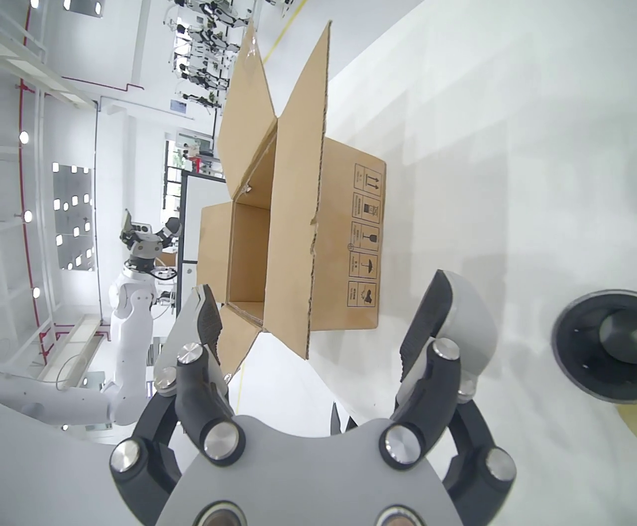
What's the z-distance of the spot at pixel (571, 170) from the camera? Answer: 0.162 metres
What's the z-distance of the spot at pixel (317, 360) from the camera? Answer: 0.493 metres
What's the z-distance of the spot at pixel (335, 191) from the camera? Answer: 0.302 metres
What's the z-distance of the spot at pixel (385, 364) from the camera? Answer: 0.325 metres
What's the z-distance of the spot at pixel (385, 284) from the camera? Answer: 0.332 metres
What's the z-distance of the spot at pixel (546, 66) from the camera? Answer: 0.172 metres
